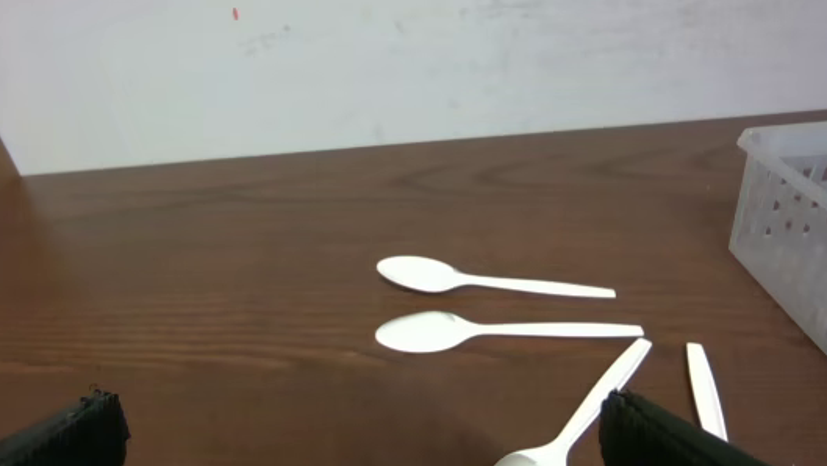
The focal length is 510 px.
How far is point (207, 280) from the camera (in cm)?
42.4
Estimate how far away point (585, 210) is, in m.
0.441
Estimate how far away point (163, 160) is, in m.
0.642
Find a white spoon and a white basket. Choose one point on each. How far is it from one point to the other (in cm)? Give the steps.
White spoon: pixel (427, 332), depth ≈ 34.2 cm
White basket: pixel (793, 230), depth ≈ 29.7 cm
Difference across the image ≈ 22.1 cm
Depth difference = 34.2 - 29.7 = 4.5 cm
Total distance = sqrt(difference across the image^2 + depth difference^2) = sqrt(22.1^2 + 4.5^2) = 22.6 cm
